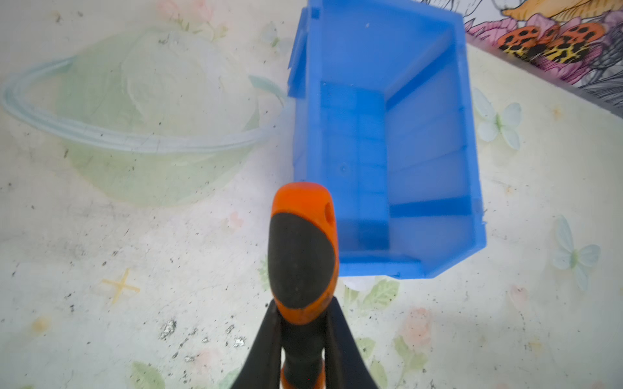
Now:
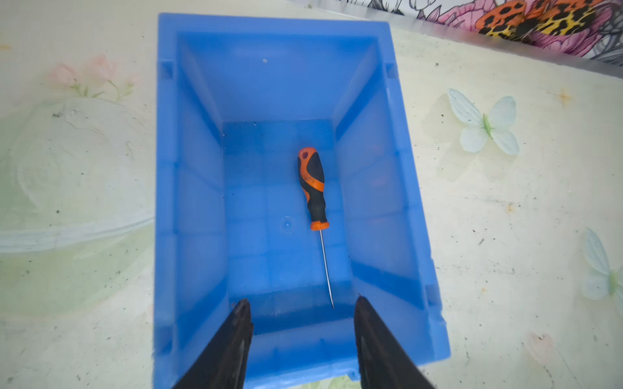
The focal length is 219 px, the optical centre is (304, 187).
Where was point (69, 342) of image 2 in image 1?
[165, 231]
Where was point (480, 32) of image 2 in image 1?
[499, 48]
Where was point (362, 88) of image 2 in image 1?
[429, 64]
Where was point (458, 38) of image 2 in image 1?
[483, 49]
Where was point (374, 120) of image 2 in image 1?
[438, 87]
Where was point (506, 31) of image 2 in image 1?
[520, 51]
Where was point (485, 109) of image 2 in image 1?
[499, 109]
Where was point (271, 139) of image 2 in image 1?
[336, 99]
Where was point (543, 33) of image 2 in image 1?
[547, 58]
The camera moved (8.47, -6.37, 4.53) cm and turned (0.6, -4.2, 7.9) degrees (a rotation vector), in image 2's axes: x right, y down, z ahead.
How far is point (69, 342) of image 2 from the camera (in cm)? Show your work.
Match in image 1: (165, 231)
Lens distortion: small, but non-square pixels can throw off triangulation
Depth by eye ≈ 19.0 cm
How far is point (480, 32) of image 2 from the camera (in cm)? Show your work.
Match in image 1: (499, 48)
Lens distortion: small, but non-square pixels can throw off triangulation
Depth by eye ≈ 34.3 cm
